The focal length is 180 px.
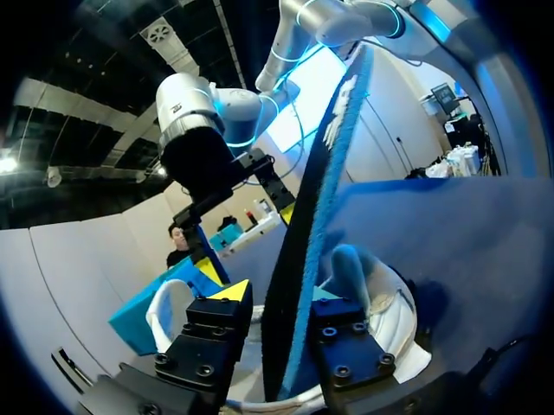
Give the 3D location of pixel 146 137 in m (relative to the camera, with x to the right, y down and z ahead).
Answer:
(-3.476, -2.023, 3.746)

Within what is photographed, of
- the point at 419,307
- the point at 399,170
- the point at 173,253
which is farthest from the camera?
the point at 399,170

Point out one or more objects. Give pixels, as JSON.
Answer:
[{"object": "insole", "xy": [319, 189]}]

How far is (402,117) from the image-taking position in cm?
172.9

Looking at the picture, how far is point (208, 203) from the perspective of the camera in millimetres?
201

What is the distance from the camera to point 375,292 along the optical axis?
7.9cm

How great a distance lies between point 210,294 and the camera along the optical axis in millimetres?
455

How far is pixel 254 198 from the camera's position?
2.26 m

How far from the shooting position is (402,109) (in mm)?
1699

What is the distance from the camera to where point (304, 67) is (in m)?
1.22

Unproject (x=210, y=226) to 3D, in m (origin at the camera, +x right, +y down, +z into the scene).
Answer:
(-0.901, 0.200, 2.443)

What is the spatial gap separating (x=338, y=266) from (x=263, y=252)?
0.56 meters

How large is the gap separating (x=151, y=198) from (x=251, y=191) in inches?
61.79

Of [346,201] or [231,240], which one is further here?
[231,240]

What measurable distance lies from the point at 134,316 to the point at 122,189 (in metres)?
6.05

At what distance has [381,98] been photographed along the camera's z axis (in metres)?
1.72

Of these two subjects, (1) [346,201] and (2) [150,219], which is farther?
(2) [150,219]

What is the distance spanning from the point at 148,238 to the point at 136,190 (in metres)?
4.06
